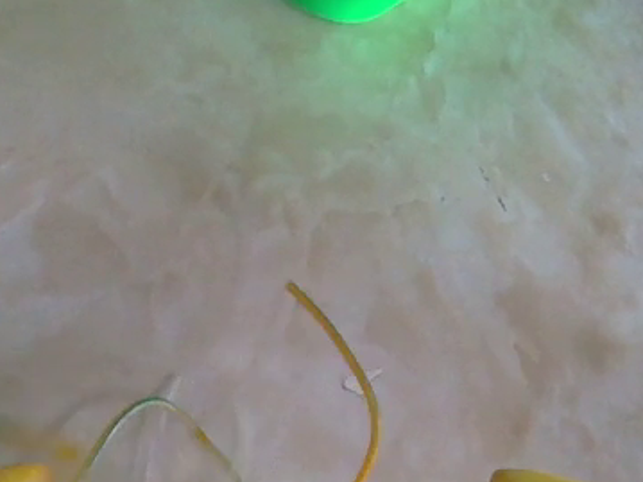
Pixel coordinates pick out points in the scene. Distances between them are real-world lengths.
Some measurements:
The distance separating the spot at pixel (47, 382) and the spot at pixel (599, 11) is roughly 390 millimeters.
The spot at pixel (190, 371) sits 176 millimeters from the camera.
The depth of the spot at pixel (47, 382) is 154 millimeters.
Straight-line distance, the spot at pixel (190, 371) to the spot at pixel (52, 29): 105 millimeters.
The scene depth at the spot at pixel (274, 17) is 255 millimeters.
